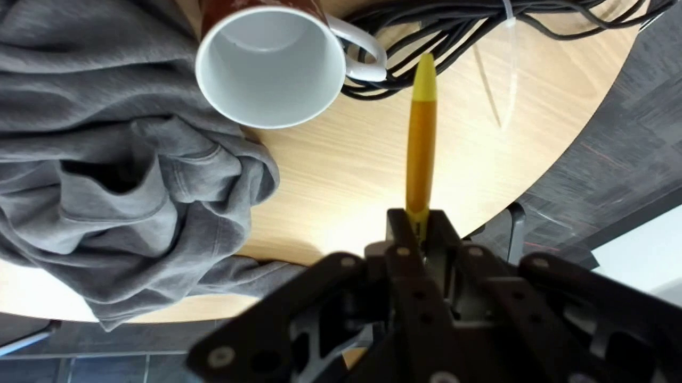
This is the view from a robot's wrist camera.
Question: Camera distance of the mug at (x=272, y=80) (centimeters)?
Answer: 29.8 centimeters

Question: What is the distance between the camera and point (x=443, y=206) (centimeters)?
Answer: 63.3 centimeters

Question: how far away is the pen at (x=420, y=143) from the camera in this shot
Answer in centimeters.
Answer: 15.0 centimeters

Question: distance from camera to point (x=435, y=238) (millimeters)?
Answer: 151 millimeters

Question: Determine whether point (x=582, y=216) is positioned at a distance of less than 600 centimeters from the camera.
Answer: yes

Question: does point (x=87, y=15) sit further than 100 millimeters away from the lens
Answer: yes

